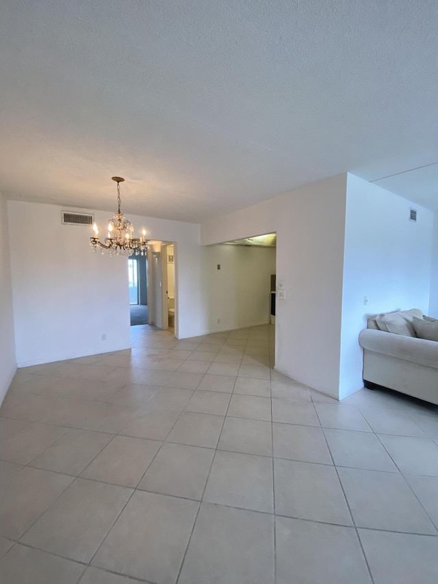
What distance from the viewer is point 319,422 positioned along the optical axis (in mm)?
2363

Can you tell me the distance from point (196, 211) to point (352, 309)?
2851 millimetres

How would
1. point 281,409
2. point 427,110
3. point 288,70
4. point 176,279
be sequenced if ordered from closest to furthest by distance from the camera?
1. point 288,70
2. point 427,110
3. point 281,409
4. point 176,279

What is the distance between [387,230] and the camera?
321cm

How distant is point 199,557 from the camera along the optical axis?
1241 mm

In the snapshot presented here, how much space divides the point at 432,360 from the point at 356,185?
6.42ft

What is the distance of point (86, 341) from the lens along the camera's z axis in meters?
4.31

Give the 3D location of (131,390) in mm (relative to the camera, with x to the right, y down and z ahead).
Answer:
(-1068, 1206, 3037)

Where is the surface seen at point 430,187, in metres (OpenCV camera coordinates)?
(2.65, -1.31, 3.12)

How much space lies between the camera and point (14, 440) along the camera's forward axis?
2.12 meters

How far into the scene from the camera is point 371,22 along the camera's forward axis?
1043mm

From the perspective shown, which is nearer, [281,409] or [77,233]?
[281,409]

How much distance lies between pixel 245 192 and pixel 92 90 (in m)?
2.12

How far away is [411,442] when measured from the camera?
2.08 metres

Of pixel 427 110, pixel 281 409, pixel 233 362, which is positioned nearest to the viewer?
pixel 427 110

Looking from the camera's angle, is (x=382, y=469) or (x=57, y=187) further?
(x=57, y=187)

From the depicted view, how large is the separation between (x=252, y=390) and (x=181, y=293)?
9.37 feet

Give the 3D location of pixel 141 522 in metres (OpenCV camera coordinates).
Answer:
(-0.44, 1.32, 1.42)

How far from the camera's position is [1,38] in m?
1.10

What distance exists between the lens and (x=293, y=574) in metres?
1.16

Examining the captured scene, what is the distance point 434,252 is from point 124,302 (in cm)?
564

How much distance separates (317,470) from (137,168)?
9.94ft
